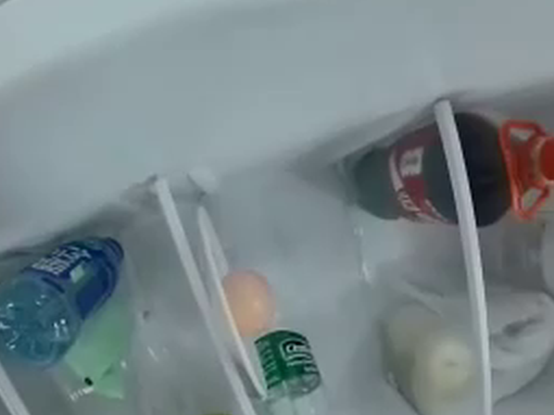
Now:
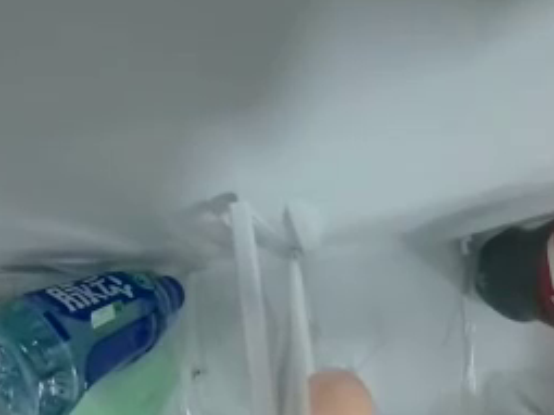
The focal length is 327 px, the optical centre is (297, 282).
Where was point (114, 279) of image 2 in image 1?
[72, 247]
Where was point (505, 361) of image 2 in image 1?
[389, 252]
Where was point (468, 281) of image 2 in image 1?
[349, 195]
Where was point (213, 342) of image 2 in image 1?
[154, 283]
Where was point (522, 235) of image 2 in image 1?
[378, 153]
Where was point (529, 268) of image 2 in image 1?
[383, 179]
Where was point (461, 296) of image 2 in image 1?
[346, 207]
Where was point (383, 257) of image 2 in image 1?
[276, 186]
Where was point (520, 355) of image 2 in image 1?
[400, 245]
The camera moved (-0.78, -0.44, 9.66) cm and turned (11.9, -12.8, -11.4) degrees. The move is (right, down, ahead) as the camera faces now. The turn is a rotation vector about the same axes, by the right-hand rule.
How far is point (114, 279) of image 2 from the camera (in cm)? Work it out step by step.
Same point in image 1: (72, 247)
Lens distortion: too large to triangulate
Depth by eye ≈ 21.8 cm
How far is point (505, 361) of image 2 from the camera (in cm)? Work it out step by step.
Same point in image 1: (389, 252)
Lens distortion: too large to triangulate
Depth by eye ≈ 37.5 cm
